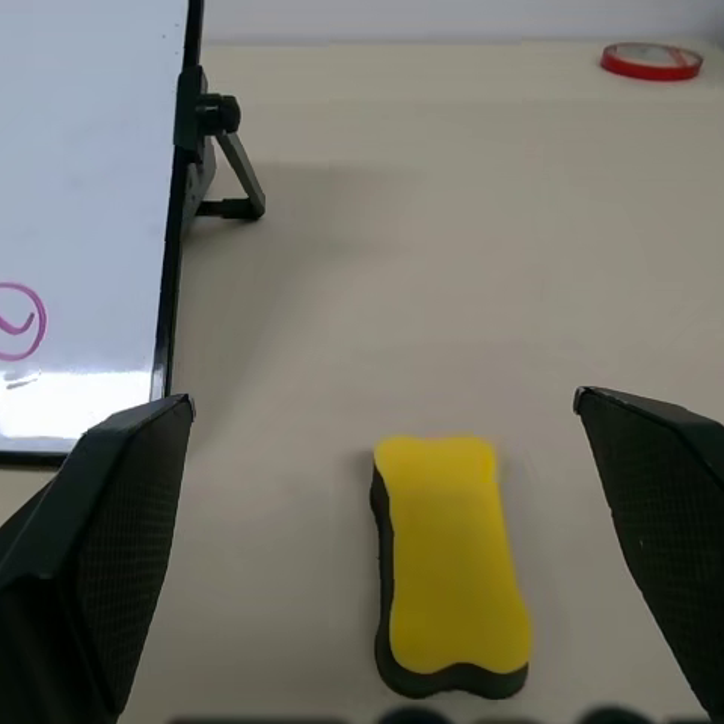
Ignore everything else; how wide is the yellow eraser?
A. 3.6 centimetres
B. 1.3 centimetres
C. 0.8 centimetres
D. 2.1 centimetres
A. 3.6 centimetres
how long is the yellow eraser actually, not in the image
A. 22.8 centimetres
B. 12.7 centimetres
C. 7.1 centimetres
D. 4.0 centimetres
C. 7.1 centimetres
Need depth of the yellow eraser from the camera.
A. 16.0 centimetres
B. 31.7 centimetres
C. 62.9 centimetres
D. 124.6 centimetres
A. 16.0 centimetres
